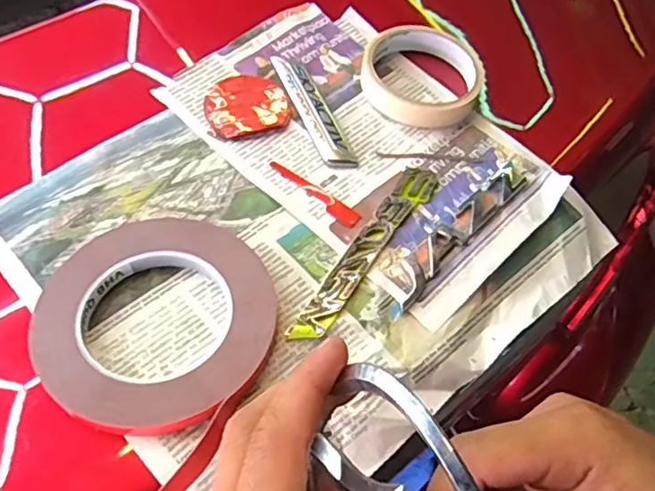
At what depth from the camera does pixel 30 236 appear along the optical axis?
1.212 feet

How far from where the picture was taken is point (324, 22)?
488 mm

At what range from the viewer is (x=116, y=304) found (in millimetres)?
346

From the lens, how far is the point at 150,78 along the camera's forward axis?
1.446 feet

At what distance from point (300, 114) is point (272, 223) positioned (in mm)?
93

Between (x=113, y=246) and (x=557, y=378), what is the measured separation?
29.81 inches

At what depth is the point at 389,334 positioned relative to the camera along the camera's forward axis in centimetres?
33.9

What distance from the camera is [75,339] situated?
32.0 centimetres

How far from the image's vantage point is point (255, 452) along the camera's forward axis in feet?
0.634

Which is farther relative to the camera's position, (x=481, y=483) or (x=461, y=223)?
(x=461, y=223)

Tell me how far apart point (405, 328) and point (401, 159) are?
133 millimetres

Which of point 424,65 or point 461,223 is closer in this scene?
point 461,223

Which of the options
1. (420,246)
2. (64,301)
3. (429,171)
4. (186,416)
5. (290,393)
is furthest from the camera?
(429,171)

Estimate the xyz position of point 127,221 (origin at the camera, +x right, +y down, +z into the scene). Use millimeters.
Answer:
(-123, -14, 382)

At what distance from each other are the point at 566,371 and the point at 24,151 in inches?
31.76

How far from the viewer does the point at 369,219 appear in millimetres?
382

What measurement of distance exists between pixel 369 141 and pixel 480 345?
0.167 metres

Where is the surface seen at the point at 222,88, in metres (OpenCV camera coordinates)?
(-0.074, -0.111, 0.442)

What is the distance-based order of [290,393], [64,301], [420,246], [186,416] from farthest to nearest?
[420,246] > [64,301] > [186,416] > [290,393]

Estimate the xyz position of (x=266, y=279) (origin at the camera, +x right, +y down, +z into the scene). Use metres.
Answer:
(-0.035, 0.020, 0.346)

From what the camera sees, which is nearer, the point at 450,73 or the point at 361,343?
the point at 361,343

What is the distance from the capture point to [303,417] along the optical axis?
20.2cm

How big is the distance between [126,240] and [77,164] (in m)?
0.075
